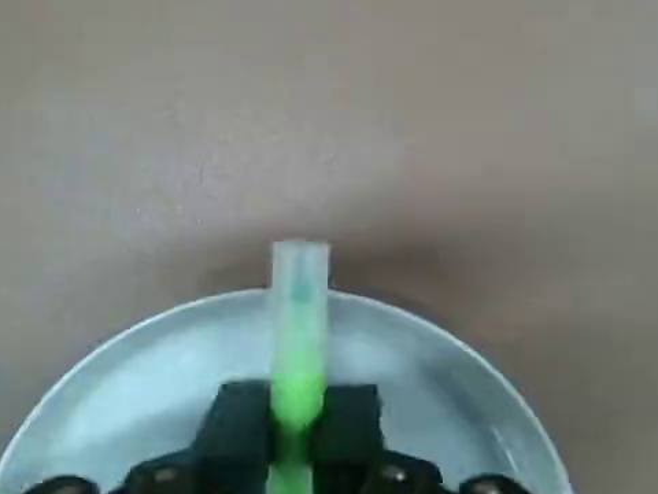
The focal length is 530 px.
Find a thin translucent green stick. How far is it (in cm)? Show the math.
Position in the image: (298, 338)
Opposite edges: (269, 404), (322, 406)
Apparent span = sqrt((322 - 269)^2 + (406 - 404)^2) = 53 px
Real span ≈ 1.4 cm
Distance = focal length * real span / apparent span = 530 * 1.4 / 53 = 14.0 cm
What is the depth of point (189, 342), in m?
0.168
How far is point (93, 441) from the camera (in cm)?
16.7
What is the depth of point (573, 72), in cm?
18.0
